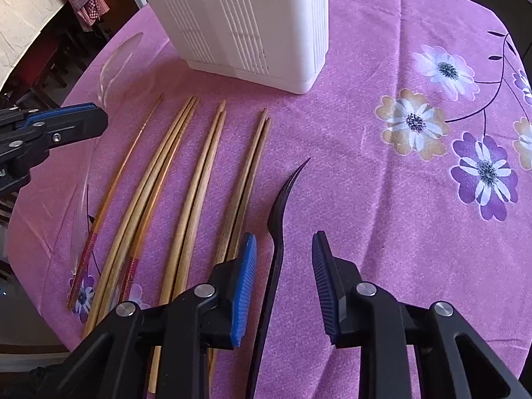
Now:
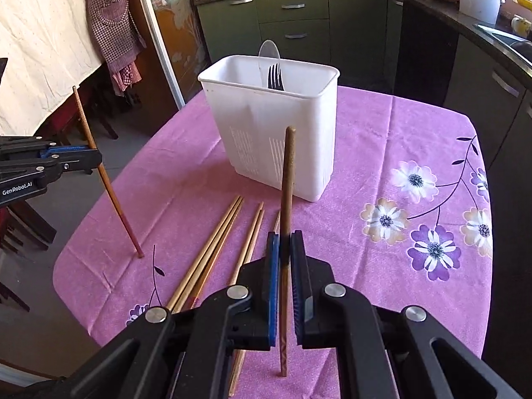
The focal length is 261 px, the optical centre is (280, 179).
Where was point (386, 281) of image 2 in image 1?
[423, 220]
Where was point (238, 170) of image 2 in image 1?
[191, 63]
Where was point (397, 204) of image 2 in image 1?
[428, 99]
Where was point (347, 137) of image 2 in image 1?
[345, 13]
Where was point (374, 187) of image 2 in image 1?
[392, 74]
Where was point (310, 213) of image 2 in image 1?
[296, 110]
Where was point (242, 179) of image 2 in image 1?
[198, 74]
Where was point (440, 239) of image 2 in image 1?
[491, 156]
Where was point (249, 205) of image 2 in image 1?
[205, 108]
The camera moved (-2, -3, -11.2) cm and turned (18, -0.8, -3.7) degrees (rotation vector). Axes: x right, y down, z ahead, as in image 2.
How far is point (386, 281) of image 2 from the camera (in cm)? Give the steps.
Match in image 1: (423, 220)
Lens distortion: too large to triangulate
Estimated depth: about 24.6 cm
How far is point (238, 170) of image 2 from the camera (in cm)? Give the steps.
Match in image 1: (191, 63)
Lens distortion: too large to triangulate
Estimated depth: about 36.4 cm
